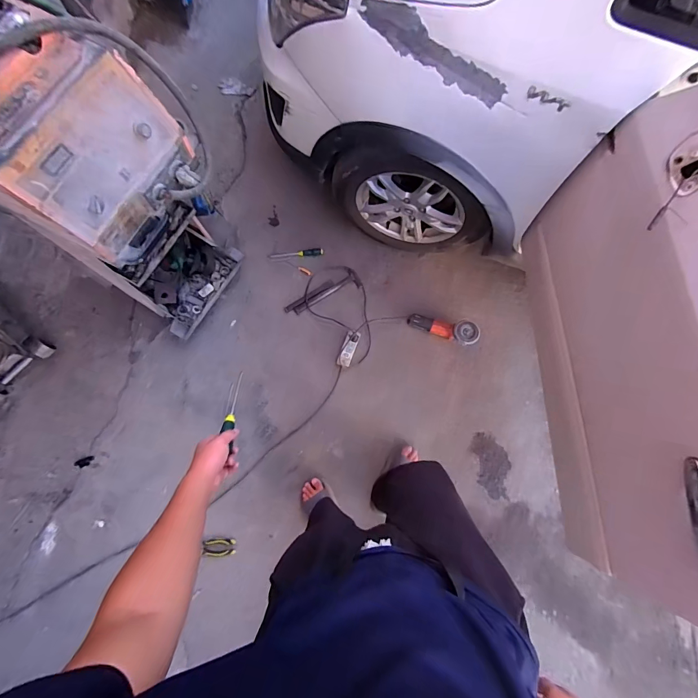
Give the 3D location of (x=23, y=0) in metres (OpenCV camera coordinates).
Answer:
(-0.675, -0.722, 0.757)

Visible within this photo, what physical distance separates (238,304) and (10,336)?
83.9 centimetres

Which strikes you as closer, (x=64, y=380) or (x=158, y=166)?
(x=158, y=166)

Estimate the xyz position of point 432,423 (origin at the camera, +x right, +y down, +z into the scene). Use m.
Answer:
(0.335, 0.297, 1.459)

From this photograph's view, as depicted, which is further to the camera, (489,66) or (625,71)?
(489,66)

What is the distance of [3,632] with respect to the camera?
126.3 cm

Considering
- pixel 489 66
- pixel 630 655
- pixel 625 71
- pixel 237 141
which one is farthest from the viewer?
pixel 237 141

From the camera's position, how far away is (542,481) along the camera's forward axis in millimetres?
1400

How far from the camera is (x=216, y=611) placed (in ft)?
4.132

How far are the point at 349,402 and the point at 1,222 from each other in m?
1.541

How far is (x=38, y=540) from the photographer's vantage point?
1314 millimetres

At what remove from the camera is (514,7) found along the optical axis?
731mm

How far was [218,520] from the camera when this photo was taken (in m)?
1.327

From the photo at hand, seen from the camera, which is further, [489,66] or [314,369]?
[314,369]

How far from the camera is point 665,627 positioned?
1302 millimetres

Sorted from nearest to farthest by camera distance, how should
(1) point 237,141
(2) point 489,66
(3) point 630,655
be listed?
1. (2) point 489,66
2. (3) point 630,655
3. (1) point 237,141

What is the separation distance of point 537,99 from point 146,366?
1.503 meters

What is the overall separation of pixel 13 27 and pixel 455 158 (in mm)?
1001

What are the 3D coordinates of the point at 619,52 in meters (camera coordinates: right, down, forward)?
(0.532, -0.584, 0.718)

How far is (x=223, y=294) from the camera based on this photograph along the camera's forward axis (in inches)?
59.52

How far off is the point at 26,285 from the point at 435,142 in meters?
1.648

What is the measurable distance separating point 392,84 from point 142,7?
1622 millimetres

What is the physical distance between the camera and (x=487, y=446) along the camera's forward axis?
56.40 inches
